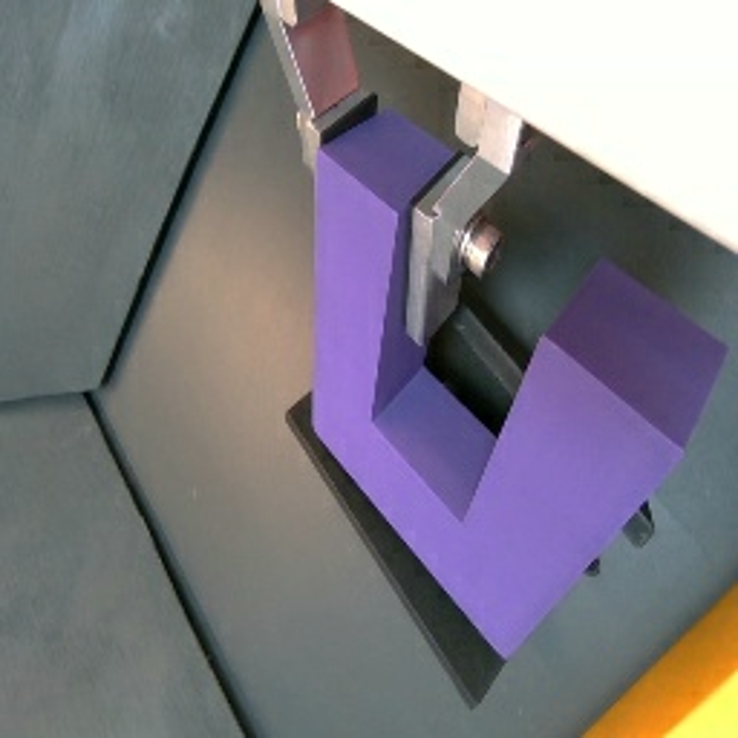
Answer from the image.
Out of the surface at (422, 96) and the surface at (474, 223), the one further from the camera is the surface at (422, 96).
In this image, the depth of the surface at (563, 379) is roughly 96 mm.
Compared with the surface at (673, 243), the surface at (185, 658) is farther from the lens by 112 mm.
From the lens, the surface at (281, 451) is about 258 mm away.
